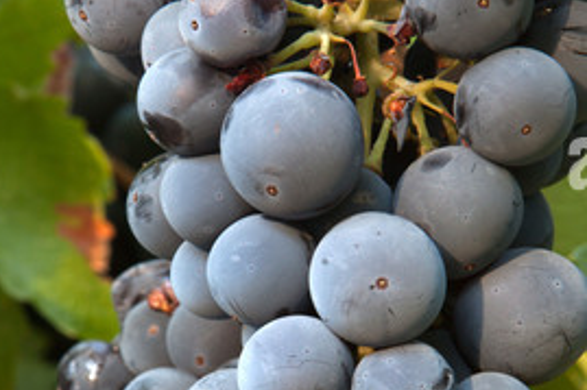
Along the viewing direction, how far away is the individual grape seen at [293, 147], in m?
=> 0.21 m.
